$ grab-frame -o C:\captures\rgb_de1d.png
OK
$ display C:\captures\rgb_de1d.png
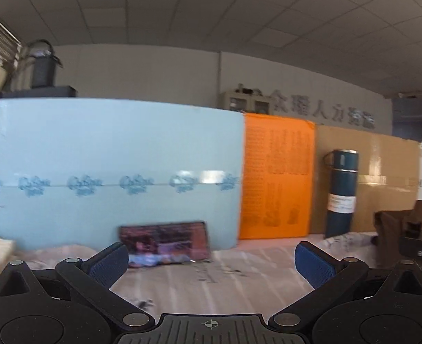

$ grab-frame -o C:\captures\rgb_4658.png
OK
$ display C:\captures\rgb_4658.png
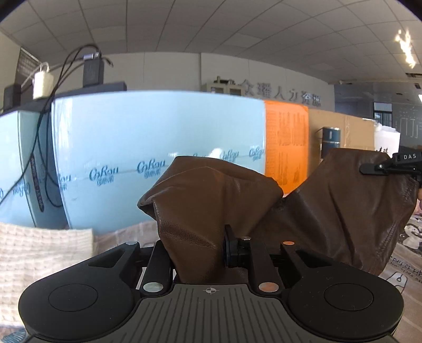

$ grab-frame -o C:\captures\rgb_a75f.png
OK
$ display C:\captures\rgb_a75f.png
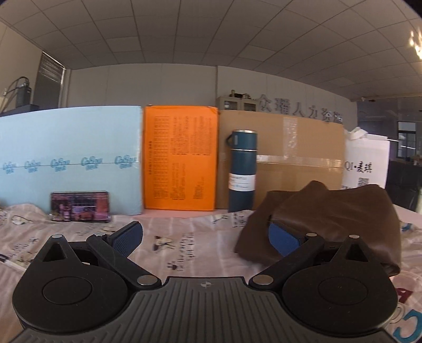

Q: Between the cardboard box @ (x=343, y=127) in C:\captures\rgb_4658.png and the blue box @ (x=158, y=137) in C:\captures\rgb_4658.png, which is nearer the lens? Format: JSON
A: {"value": "blue box"}
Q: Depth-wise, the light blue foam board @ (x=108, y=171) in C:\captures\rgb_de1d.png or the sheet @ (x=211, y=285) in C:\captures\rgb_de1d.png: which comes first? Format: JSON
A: {"value": "sheet"}
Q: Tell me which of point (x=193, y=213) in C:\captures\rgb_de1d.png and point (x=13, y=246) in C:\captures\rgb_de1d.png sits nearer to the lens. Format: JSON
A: {"value": "point (x=13, y=246) in C:\\captures\\rgb_de1d.png"}
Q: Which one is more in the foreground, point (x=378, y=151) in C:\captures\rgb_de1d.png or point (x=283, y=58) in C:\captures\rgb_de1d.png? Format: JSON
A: {"value": "point (x=378, y=151) in C:\\captures\\rgb_de1d.png"}
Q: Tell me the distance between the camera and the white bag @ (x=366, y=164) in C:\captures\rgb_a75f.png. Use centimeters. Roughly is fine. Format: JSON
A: {"value_cm": 52}
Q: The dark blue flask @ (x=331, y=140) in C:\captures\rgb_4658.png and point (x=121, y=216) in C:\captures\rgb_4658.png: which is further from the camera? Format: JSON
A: {"value": "dark blue flask @ (x=331, y=140) in C:\\captures\\rgb_4658.png"}
